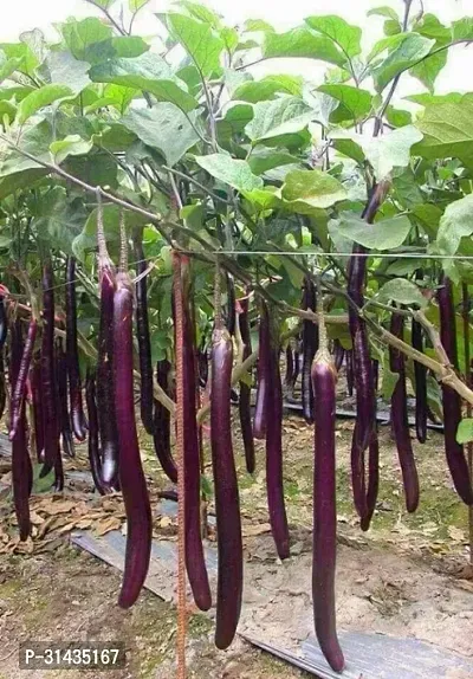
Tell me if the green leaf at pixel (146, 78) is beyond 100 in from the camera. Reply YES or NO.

NO

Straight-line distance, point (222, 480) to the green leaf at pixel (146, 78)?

18.1 in

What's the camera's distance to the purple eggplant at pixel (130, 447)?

43.4 in

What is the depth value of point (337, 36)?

47.2 in

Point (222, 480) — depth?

45.1 in

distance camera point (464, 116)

45.3 in

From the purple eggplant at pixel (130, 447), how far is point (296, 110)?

17.2 in

